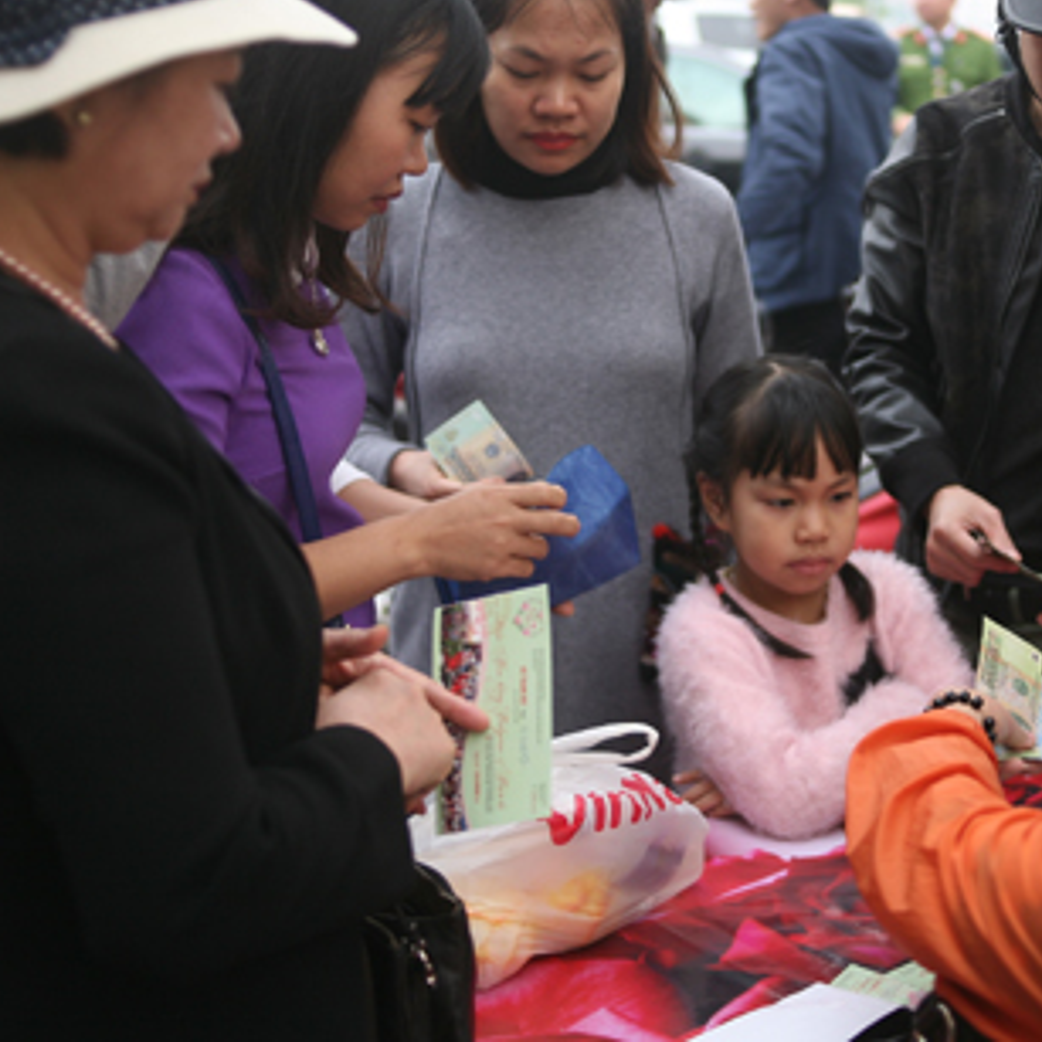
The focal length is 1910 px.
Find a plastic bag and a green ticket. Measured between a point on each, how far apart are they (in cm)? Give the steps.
Plastic bag: at (575, 857), depth ~ 174.0 cm
Green ticket: at (510, 700), depth ~ 159.6 cm
Gap in the image plane ~ 17.2 cm
Depth gap = 174.0 - 159.6 = 14.4 cm
Total distance = sqrt(gap in the image plane**2 + depth gap**2) = sqrt(17.2**2 + 14.4**2) = 22.4 cm
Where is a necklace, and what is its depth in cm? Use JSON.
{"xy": [11, 266], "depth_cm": 115.1}
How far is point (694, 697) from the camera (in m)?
2.054
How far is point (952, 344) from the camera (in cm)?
229.6
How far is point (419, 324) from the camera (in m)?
2.186
